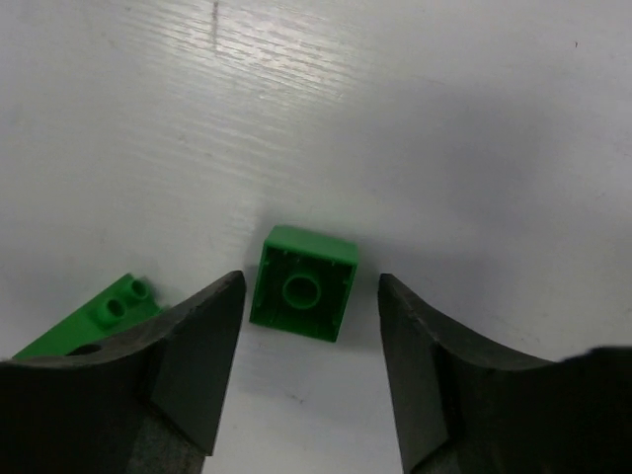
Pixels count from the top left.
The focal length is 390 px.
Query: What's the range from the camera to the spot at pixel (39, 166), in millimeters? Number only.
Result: 139
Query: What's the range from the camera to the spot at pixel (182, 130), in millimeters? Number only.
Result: 132
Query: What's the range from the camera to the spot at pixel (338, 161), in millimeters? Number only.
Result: 132
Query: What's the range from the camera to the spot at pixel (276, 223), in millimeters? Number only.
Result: 140
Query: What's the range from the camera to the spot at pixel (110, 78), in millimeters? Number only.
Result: 129
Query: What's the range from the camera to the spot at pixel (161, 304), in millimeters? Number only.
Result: 154
